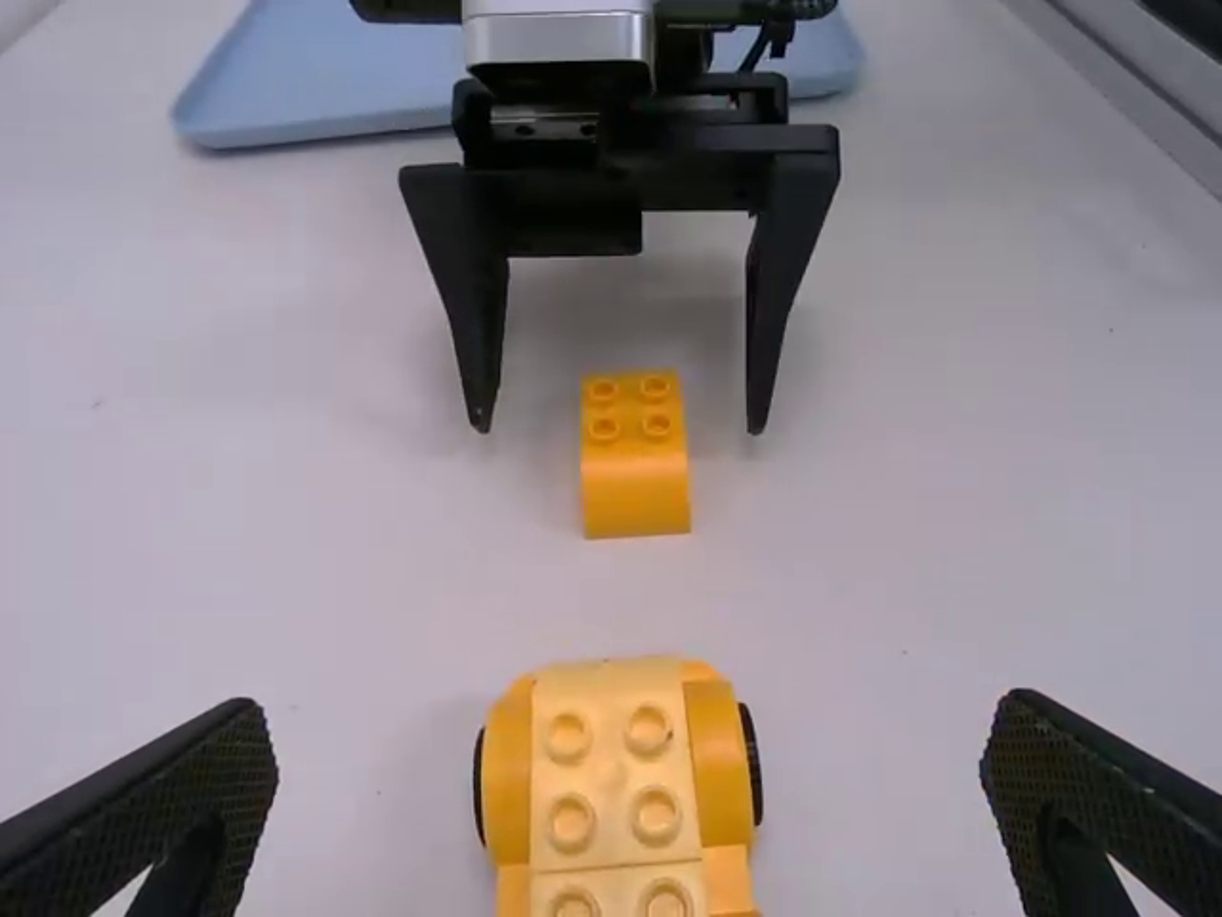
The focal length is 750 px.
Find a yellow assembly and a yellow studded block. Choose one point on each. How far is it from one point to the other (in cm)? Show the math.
Yellow assembly: pixel (617, 765), depth ≈ 14.4 cm
Yellow studded block: pixel (634, 438), depth ≈ 21.9 cm
Offset in the image plane ≈ 6.6 cm
Depth offset = 21.9 - 14.4 = 7.5 cm
Distance = √(offset in the image plane² + depth offset²) = √(6.6² + 7.5²) = 10.0 cm
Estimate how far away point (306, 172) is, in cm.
38.0
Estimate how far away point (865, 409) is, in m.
0.252
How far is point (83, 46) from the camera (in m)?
0.509
